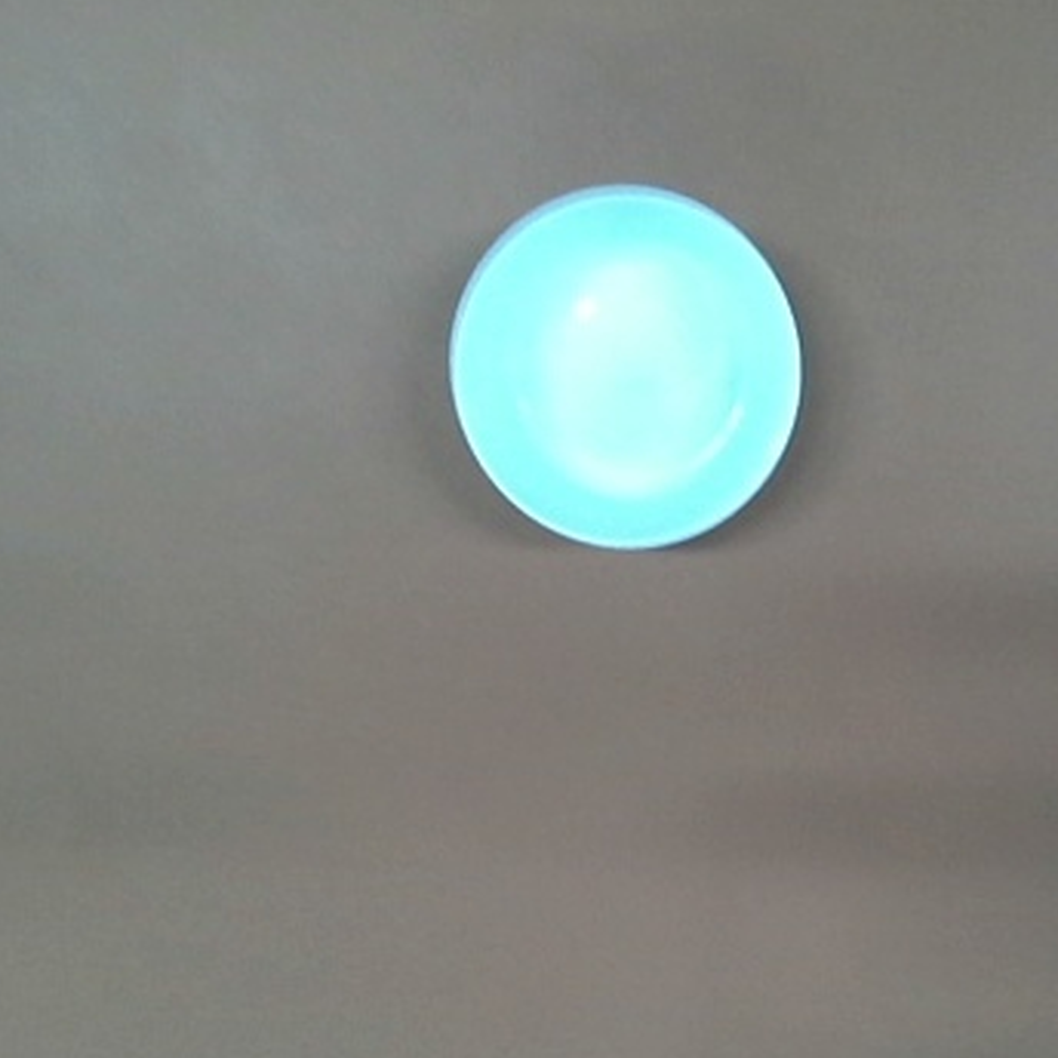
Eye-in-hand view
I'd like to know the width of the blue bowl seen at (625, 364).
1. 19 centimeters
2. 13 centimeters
2.
